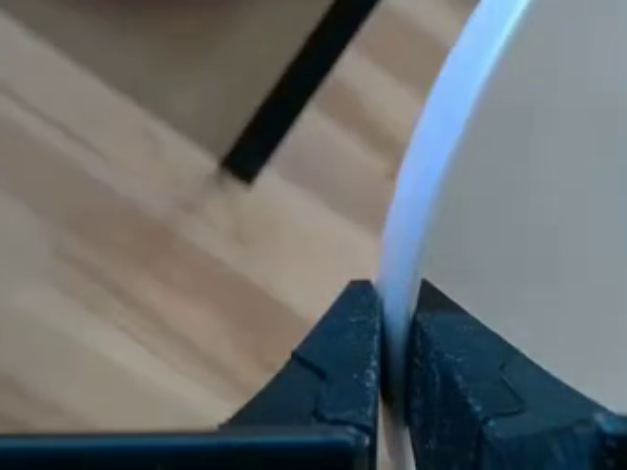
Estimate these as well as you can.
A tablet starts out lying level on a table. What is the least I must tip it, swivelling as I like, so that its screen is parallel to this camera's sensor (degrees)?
14°
